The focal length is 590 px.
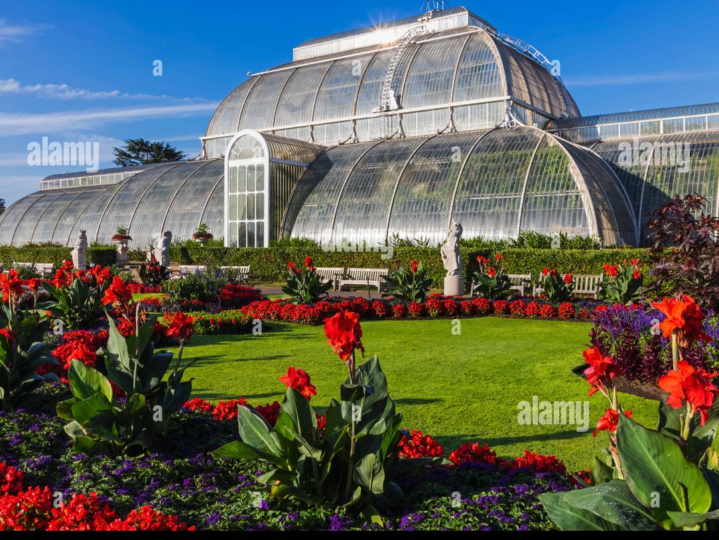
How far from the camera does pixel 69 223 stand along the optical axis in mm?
40572

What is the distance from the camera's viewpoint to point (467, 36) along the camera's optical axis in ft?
121

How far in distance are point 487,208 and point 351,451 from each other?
23.6m

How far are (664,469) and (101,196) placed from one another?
43.4m

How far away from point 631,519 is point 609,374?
2.35 feet

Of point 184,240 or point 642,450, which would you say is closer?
point 642,450

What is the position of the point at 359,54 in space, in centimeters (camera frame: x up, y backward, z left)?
(1499, -4143, 2)

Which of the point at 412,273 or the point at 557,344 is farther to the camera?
the point at 412,273

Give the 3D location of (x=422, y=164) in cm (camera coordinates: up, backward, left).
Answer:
(526, -2970, -316)

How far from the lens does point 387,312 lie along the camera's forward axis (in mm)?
15959

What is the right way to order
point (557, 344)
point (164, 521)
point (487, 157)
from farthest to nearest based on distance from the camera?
1. point (487, 157)
2. point (557, 344)
3. point (164, 521)

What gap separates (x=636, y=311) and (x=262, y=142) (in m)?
25.9

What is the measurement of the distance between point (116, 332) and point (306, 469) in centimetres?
232

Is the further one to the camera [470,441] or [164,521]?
[470,441]

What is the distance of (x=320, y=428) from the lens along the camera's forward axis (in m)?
5.54

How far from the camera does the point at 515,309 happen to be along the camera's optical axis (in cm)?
1582

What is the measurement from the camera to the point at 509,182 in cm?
2646

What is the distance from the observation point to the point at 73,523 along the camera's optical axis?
362 cm

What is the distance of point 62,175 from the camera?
49.7 meters

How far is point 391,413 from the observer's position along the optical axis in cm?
398

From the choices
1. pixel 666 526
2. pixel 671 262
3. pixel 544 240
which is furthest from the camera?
pixel 544 240

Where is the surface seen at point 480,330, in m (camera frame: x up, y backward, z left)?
(-1.37, -13.50, -2.75)

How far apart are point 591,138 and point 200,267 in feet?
71.8
